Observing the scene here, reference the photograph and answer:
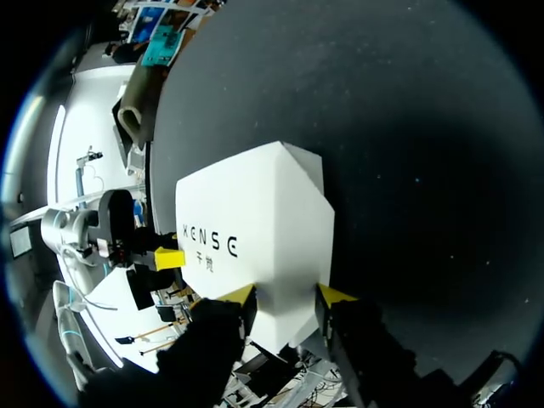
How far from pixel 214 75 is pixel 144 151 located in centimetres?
119.5

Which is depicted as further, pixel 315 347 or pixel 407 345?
pixel 315 347

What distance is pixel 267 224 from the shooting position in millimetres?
98

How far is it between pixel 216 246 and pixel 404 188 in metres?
0.151

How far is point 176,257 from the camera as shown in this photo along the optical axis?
19.6 centimetres

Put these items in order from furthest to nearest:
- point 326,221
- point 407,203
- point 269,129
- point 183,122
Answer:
point 183,122
point 269,129
point 326,221
point 407,203

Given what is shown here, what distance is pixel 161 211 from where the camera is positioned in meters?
0.514

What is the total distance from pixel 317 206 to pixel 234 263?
0.074 m

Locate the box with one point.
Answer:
(256, 229)

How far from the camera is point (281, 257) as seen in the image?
99 mm

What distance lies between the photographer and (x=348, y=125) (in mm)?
102

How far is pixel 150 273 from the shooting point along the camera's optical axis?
181.6cm

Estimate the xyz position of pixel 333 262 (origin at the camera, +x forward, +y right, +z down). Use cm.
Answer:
(12.6, 3.7, 3.3)

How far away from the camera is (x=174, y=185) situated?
1.163 feet

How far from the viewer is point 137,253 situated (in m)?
0.175

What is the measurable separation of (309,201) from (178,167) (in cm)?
33.7

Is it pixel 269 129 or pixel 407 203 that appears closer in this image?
pixel 407 203

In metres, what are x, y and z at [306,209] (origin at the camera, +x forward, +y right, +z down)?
(0.104, 0.013, -0.005)
